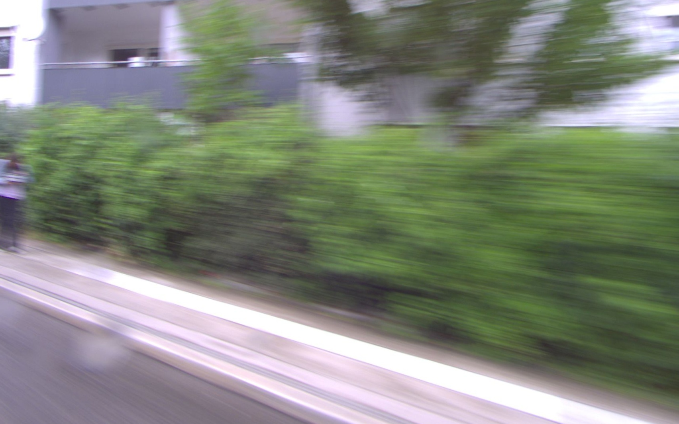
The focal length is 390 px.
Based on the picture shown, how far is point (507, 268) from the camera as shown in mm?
4076

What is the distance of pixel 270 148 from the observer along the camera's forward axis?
5.54 meters

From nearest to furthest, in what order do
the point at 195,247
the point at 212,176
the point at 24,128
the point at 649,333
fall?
the point at 649,333 → the point at 212,176 → the point at 195,247 → the point at 24,128

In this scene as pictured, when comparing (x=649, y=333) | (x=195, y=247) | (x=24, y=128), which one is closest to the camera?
(x=649, y=333)

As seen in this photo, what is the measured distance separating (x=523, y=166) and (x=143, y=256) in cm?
634

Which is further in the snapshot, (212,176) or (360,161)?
(212,176)

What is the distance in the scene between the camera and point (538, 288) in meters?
4.20

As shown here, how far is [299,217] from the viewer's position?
5498 mm

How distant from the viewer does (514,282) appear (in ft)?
13.1

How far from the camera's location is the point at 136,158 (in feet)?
21.0

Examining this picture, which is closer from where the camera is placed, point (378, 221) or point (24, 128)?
point (378, 221)

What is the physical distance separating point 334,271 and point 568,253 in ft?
8.88

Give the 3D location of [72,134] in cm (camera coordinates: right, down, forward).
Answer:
(-475, -133, 697)

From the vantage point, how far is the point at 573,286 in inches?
156

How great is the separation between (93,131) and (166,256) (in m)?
2.41

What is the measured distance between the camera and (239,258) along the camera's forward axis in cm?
615

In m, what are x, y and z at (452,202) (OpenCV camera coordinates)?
(1.20, -0.09, 4.18)

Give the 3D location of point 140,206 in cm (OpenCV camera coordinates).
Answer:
(-324, -9, 637)

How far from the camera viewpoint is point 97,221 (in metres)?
7.22

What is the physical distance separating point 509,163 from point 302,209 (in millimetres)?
2559

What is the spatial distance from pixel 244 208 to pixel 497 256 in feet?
11.2

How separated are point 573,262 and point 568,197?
681mm

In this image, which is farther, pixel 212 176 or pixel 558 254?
pixel 212 176
